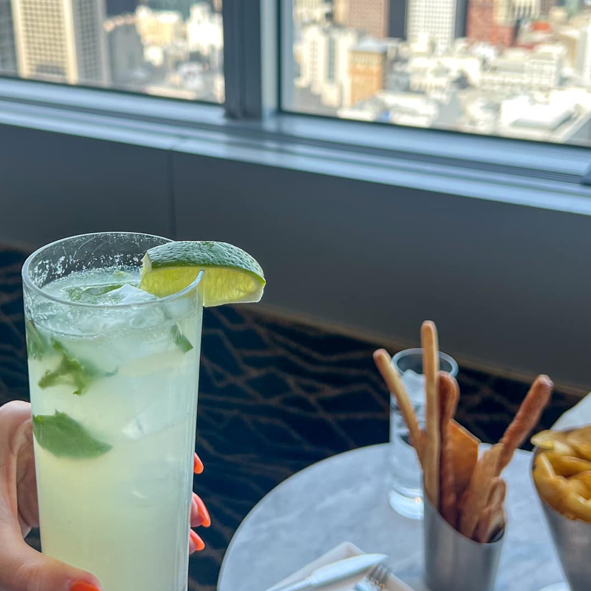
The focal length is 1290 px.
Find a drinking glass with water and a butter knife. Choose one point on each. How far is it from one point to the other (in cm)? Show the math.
Drinking glass with water: at (399, 434), depth ≈ 120.6 cm
Butter knife: at (305, 583), depth ≈ 104.8 cm
Difference in the image plane ≈ 13.2 cm
Depth difference = 120.6 - 104.8 = 15.8 cm
Straight-line distance = sqrt(difference in the image plane^2 + depth difference^2) = sqrt(13.2^2 + 15.8^2) = 20.6 cm
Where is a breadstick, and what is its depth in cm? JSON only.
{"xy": [431, 410], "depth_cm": 104.4}
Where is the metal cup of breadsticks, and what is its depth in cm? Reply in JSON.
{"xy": [459, 476], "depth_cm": 106.3}
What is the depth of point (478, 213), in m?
1.477
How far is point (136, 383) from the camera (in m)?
0.790
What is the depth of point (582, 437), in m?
1.031
